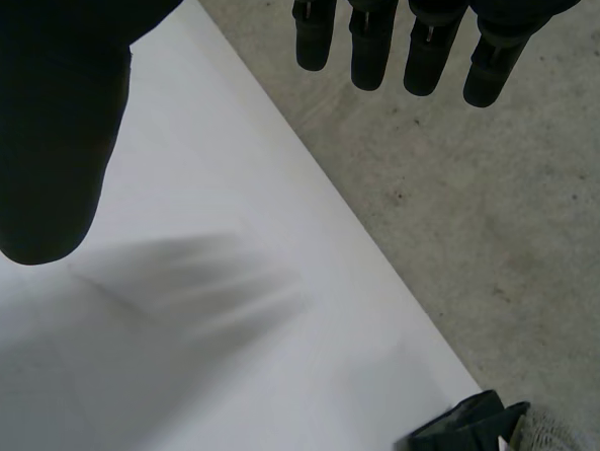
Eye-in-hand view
- Estimate the true distance between the surface at (372, 426) and the surface at (287, 432).
- 3.9 inches
- Need depth of the surface at (575, 210) from the camera.
- 21.3 inches
- does the surface at (372, 426) sit further than 28 inches away from the lens
- nope
- How far is the surface at (34, 270) to the surface at (365, 335)?
- 11.8 inches
